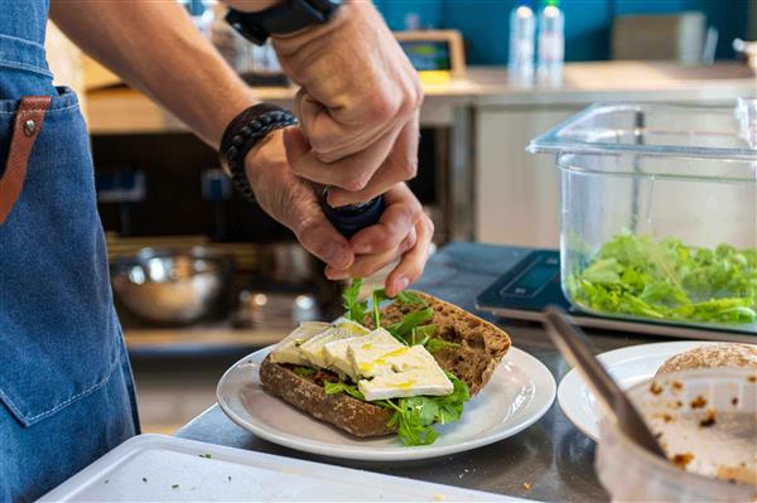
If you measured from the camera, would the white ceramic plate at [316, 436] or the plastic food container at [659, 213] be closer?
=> Looking at the white ceramic plate at [316, 436] and the plastic food container at [659, 213], the camera sits closer to the white ceramic plate.
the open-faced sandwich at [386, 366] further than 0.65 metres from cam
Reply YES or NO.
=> YES
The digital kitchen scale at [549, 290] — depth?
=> Measured from the camera, the digital kitchen scale at [549, 290] is 1.381 metres away.
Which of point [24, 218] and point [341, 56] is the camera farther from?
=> Checking point [24, 218] against point [341, 56], the farther from the camera turns out to be point [24, 218].
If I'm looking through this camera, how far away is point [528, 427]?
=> Looking through the camera, point [528, 427] is about 1.067 metres away.
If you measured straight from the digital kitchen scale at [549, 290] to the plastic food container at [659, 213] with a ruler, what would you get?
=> The distance of the digital kitchen scale at [549, 290] from the plastic food container at [659, 213] is about 0.121 metres.
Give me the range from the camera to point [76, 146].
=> Judging by eye, point [76, 146] is 1.044 metres from the camera.
